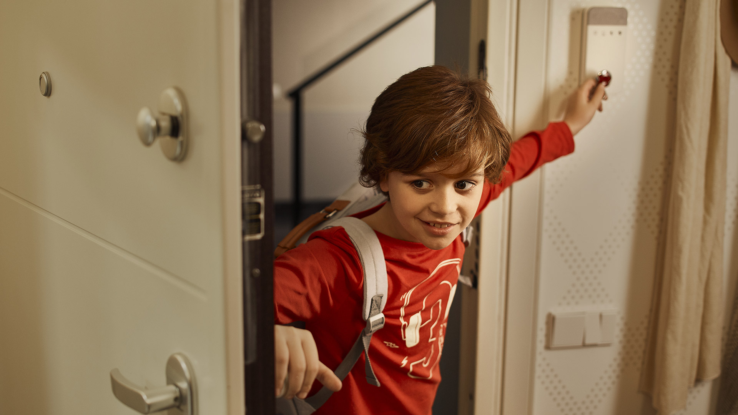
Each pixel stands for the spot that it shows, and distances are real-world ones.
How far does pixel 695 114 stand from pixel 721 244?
14.5 inches

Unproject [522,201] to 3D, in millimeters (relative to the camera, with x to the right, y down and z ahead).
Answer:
(396, -16, 1257)

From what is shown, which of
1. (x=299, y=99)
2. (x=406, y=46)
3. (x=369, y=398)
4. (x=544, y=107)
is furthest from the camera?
(x=406, y=46)

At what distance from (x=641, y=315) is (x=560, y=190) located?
45 cm

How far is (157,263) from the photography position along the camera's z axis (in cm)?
57

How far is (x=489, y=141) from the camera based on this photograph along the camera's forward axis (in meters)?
0.87

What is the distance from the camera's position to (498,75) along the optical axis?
1.19 metres

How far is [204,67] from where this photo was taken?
461mm

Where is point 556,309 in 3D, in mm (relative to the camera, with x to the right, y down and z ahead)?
(510, 278, 1323)

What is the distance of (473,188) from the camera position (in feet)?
2.89

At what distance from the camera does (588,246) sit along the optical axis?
132 cm

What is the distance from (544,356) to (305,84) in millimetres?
2180

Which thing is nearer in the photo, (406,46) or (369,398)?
(369,398)

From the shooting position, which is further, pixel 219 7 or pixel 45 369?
pixel 45 369

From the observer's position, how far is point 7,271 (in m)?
1.05

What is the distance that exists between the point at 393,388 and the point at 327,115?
146 inches

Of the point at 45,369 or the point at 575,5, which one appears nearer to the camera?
the point at 45,369

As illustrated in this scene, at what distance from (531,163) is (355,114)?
3.51 m

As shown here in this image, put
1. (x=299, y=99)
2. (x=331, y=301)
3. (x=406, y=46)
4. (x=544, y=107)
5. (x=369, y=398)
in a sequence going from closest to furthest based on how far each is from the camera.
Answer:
(x=331, y=301) → (x=369, y=398) → (x=544, y=107) → (x=299, y=99) → (x=406, y=46)

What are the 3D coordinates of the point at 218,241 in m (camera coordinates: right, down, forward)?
(-0.15, 0.03, 0.47)

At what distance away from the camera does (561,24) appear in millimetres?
1199

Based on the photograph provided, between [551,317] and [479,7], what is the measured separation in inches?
32.7

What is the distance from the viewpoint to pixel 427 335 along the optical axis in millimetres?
1032
